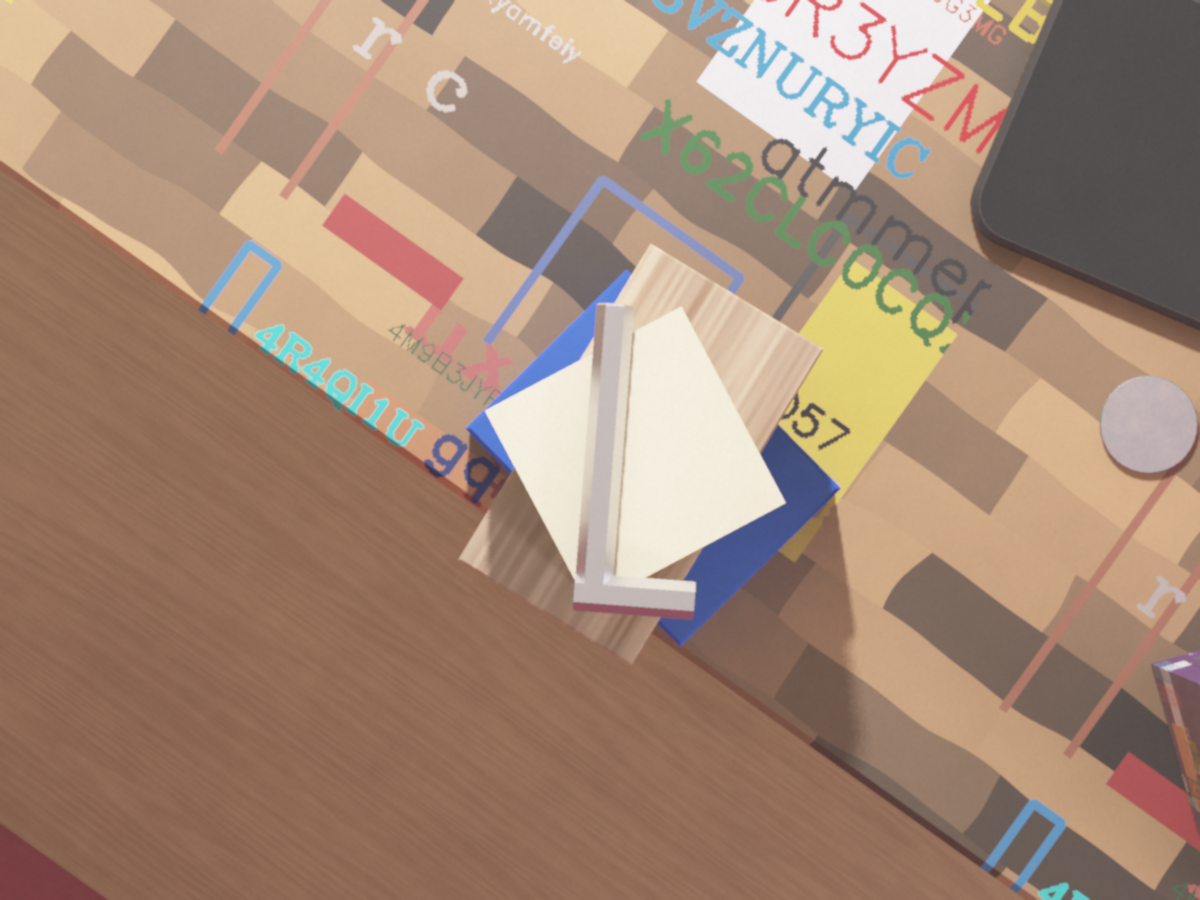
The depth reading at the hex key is 85cm.
